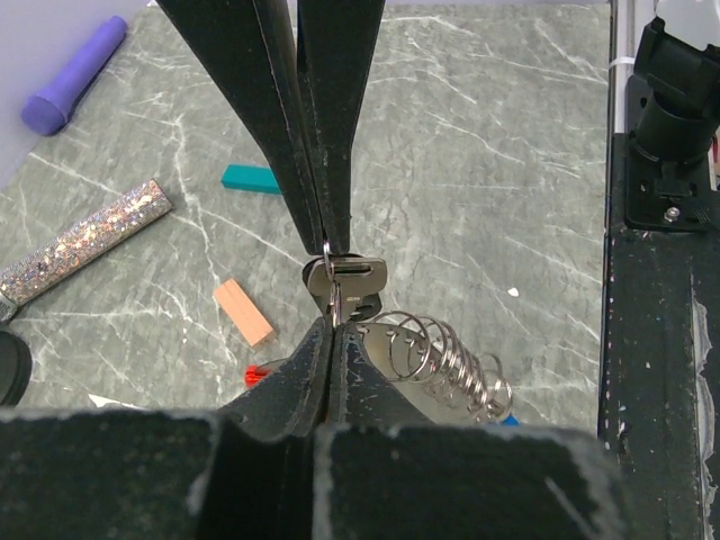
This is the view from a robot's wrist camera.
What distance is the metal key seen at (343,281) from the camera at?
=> 14.5 cm
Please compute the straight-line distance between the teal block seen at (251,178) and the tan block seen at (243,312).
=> 16.6 cm
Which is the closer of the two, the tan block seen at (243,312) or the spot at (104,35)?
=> The tan block seen at (243,312)
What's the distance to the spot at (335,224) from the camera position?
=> 12.7 cm
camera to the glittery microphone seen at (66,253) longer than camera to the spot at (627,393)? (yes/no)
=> Yes
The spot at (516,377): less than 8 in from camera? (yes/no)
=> No
